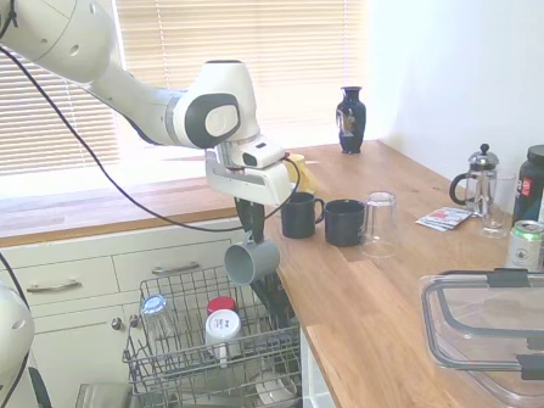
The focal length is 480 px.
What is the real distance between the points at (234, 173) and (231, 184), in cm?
2.5
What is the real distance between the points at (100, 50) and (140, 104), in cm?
20.1
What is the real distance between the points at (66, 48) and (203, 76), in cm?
25.2
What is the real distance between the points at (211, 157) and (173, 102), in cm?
18.5
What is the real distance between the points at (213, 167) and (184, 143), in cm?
16.8
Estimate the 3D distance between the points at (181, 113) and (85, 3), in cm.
21.1
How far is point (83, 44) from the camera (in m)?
0.573
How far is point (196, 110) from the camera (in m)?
0.736
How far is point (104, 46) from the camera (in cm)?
59.4
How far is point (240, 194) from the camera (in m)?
0.911
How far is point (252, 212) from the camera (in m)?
0.922
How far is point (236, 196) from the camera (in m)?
0.935
